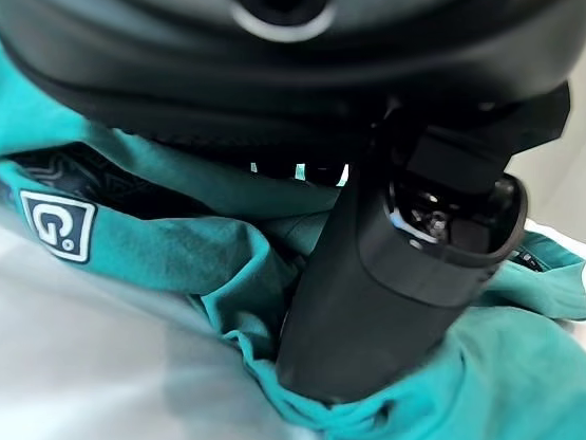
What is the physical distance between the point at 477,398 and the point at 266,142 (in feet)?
0.366

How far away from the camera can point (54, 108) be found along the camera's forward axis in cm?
11.5

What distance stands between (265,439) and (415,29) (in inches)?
5.28

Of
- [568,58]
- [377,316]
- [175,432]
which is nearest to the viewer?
[568,58]

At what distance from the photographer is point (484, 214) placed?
7.3 centimetres

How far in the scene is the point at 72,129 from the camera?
11.1cm

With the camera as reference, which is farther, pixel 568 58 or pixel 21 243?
pixel 21 243

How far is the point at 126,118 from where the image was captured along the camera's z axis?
0.066m

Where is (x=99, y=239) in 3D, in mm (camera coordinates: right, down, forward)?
(-74, 8, 126)

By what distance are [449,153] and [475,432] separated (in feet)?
0.317

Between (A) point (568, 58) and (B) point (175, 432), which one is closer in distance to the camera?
(A) point (568, 58)

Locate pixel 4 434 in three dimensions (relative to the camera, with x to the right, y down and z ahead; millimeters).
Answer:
(-92, 69, 103)

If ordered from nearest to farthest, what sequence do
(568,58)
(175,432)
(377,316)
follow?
1. (568,58)
2. (377,316)
3. (175,432)

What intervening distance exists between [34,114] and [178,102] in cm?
8.9

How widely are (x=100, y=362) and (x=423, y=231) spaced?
0.421 ft

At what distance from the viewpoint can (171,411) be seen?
0.118 m

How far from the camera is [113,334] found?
13.0cm

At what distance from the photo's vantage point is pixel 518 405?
0.118m

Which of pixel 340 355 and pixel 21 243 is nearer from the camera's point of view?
pixel 340 355

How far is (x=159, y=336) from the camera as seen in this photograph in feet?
0.434

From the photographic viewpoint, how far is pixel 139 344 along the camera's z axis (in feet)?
0.426

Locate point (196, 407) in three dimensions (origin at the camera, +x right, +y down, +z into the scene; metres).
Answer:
(-0.036, 0.070, 0.120)

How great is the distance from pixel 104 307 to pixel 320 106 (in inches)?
4.89
